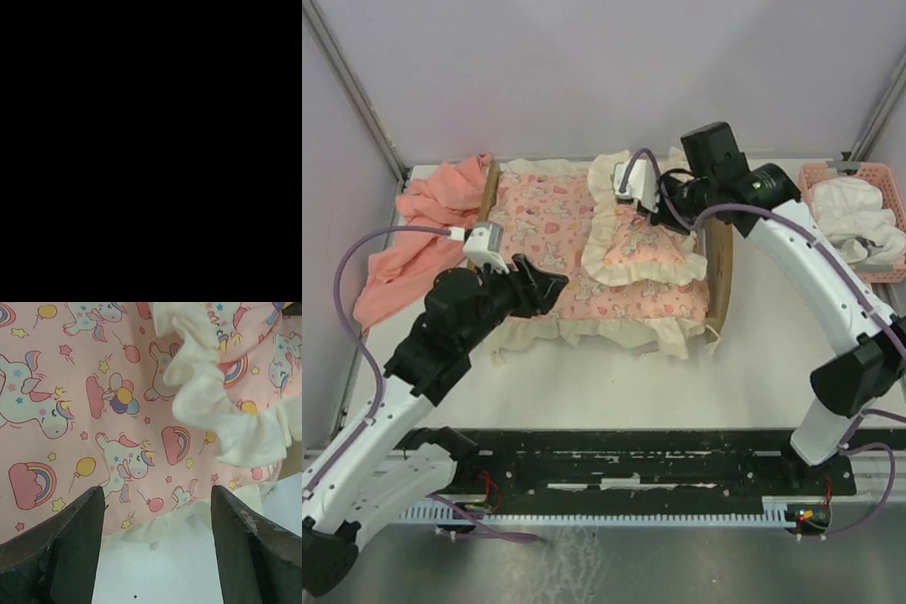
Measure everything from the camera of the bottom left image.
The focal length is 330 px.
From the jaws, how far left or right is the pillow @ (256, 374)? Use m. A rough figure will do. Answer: Right 0.07 m
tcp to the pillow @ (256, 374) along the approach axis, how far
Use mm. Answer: 92 mm
